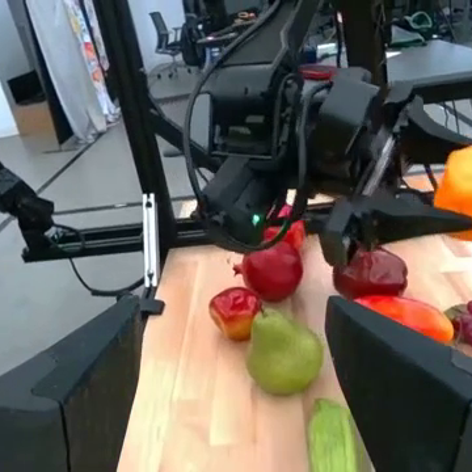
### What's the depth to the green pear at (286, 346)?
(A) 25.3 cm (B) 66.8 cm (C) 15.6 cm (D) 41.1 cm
(D)

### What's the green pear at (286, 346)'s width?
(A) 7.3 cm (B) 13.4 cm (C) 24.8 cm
(A)

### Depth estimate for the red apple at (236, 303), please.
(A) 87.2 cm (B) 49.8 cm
(B)

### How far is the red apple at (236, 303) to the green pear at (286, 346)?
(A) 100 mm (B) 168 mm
(A)

